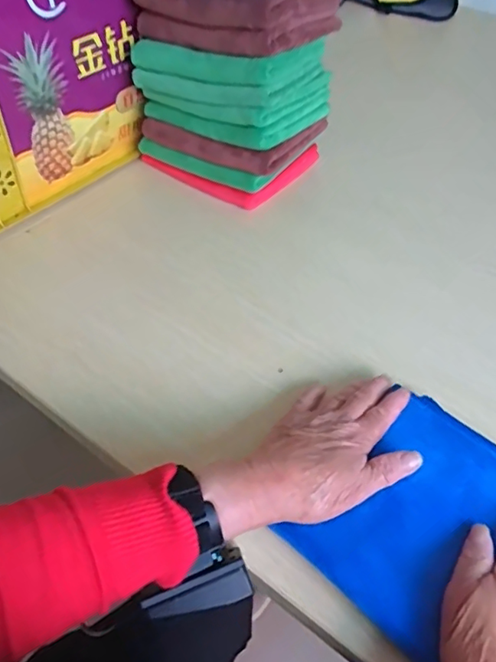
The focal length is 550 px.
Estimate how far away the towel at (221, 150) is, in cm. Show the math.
Edges: (141, 127), (325, 128)
True span: about 23.2 cm
Span in the image = sqrt((325 - 141)^2 + (128 - 127)^2) = 184 px
Distance from the camera = focal length * true span / span in the image = 550 * 23.2 / 184 = 69.3 cm
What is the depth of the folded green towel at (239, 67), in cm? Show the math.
Edges: (131, 62), (321, 60)
True span: about 21.9 cm
Span in the image = sqrt((321 - 131)^2 + (62 - 60)^2) = 190 px
Distance from the camera = focal length * true span / span in the image = 550 * 21.9 / 190 = 63.4 cm
